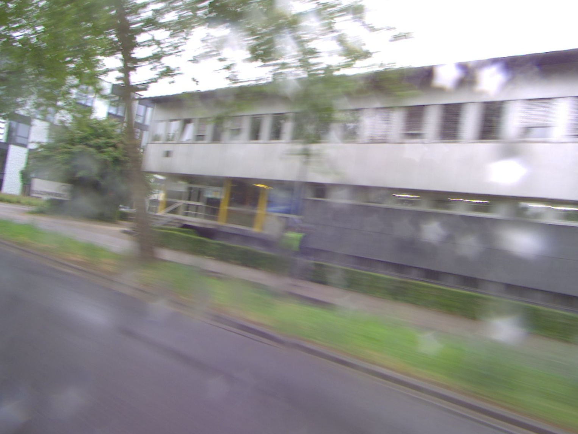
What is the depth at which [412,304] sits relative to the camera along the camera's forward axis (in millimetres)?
10032

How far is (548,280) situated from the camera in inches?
483

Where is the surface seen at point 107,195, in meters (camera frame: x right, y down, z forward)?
(-14.58, -1.68, 31.42)

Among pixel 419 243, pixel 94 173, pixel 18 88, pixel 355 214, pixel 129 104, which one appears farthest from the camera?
pixel 94 173

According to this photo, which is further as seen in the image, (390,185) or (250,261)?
(390,185)

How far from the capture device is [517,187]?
12.8 m

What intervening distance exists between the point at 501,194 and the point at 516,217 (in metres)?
1.04

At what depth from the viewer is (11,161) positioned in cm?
4905

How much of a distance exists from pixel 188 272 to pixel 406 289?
6083 mm

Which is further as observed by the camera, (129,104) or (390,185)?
(390,185)

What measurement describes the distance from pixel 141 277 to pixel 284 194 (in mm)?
12965

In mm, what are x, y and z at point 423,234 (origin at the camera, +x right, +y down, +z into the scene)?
(5574, 691, 15077)

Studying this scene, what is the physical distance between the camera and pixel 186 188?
25.1 metres

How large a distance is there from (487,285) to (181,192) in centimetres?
1957

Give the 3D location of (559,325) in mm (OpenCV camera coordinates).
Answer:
(6192, 2383, 8025)

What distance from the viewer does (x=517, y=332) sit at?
26.4 feet

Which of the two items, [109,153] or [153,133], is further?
[109,153]

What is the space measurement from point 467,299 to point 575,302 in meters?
5.70

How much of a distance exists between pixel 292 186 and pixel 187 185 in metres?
8.57

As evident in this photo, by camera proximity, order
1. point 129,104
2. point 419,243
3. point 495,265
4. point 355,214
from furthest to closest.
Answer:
point 355,214 → point 419,243 → point 495,265 → point 129,104

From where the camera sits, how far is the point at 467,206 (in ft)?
46.6

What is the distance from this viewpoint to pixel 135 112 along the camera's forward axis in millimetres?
8580

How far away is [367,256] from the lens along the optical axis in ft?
54.1
